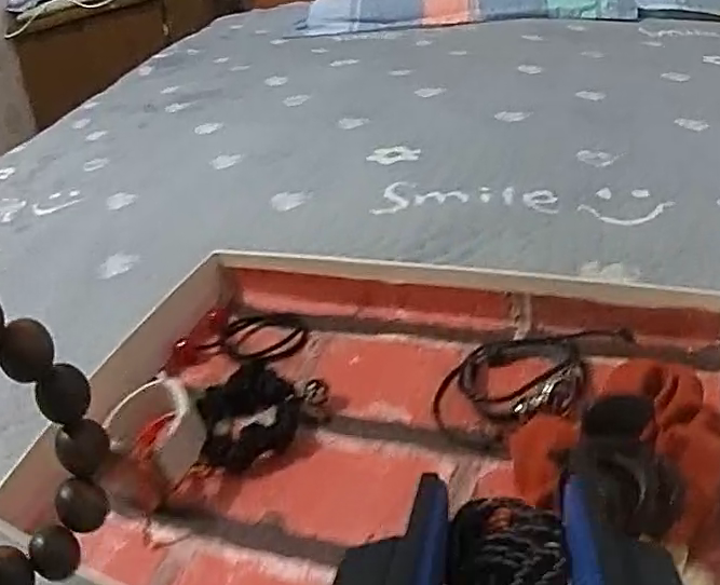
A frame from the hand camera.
Q1. Which has the lower depth value, the point at [161, 512] or the point at [40, 272]? Answer in a sentence.
A1. Weighing the point at [161, 512] against the point at [40, 272] for camera distance, the nearer is the point at [161, 512].

Q2. delta depth the point at [29, 145] vs the point at [483, 281]? Answer in cm. Answer in a sentence.
A2. Taking the point at [483, 281] as the reference, the point at [29, 145] is farther away by 57.0 cm.

Q3. Estimate how far from the lens the point at [637, 162] is. Answer in cm. Answer in a sentence.
A3. The distance from the camera to the point at [637, 162] is 56.8 cm.

Q4. Does the point at [128, 450] appear closer to the camera than the point at [62, 239] in this picture?
A4. yep

Q5. How far would I have to move to get from the point at [40, 272] to the point at [128, 450] in a straight line? Answer in cm. Answer in a sentence.
A5. The direct distance between the point at [40, 272] and the point at [128, 450] works out to 34.5 cm.

Q6. How distant is the point at [62, 239] from the point at [161, 512]? Answer in cm. Reply in plain English.
A6. Straight-line distance, the point at [161, 512] to the point at [62, 239]: 40.4 cm.

